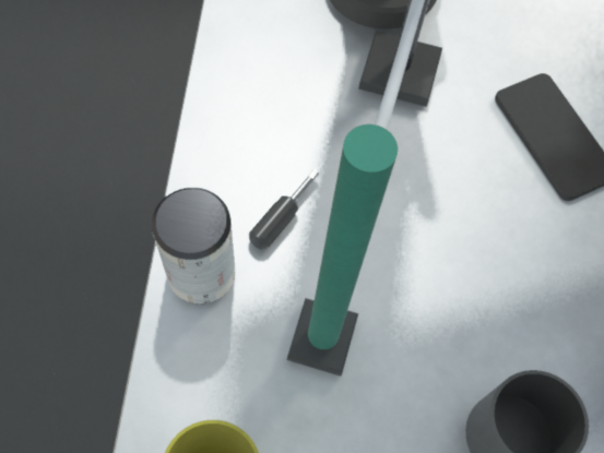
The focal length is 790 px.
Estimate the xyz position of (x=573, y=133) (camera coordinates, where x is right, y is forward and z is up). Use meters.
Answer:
(0.283, 0.836, 0.097)

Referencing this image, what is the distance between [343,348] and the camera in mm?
723

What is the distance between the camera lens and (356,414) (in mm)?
715

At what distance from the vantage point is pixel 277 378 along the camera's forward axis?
0.724 meters

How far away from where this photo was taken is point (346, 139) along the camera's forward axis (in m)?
0.416

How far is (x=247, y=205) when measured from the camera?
0.794 meters

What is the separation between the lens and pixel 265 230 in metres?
0.757

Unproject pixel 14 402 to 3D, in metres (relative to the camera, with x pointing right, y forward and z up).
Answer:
(-0.516, 1.408, -0.316)

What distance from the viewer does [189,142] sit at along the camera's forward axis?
32.31 inches

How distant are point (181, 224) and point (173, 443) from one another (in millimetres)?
175

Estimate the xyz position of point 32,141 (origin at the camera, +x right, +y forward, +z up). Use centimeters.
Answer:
(-55.7, 162.5, 17.6)

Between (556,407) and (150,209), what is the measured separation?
1.048 metres

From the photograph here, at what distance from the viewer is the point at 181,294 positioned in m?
0.731

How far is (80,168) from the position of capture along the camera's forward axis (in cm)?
160.4
